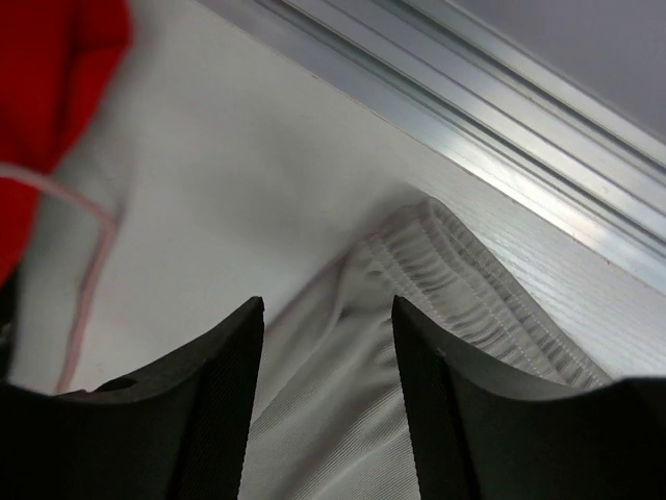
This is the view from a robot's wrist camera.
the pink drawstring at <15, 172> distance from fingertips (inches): 4.4
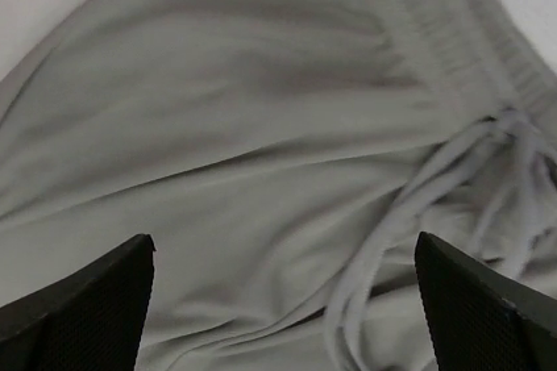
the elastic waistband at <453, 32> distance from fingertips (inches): 6.1
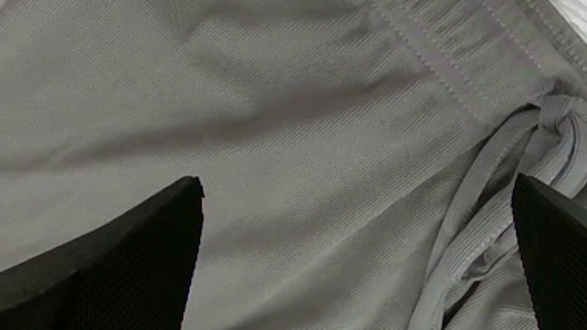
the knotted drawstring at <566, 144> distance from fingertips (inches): 3.0
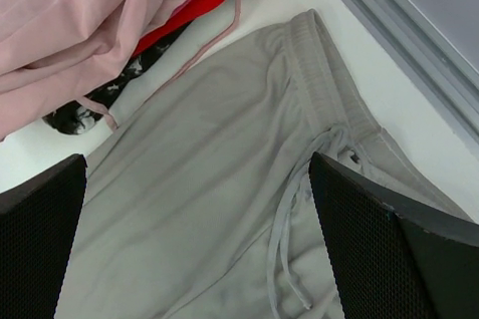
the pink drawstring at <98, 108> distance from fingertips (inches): 9.1
